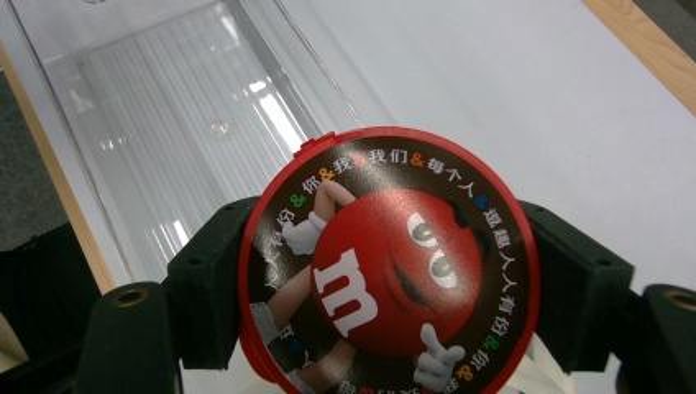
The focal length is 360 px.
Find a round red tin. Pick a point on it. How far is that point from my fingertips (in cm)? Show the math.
Where the fingertips would meet: pixel (375, 217), depth ≈ 11.2 cm
Round red tin: pixel (388, 263), depth ≈ 7.3 cm
Ahead = object depth - fingertip depth = 7.3 - 11.2 = -3.9 cm
Right of the fingertips ≈ 0.0 cm
Down from the fingertips ≈ 0.7 cm
Total distance = √(ahead² + right² + down²) = √((-3.9)² + 0.0² + 0.7²) = 4.0 cm
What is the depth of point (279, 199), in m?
0.074
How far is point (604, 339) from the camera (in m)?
0.067
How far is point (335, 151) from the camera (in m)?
0.074
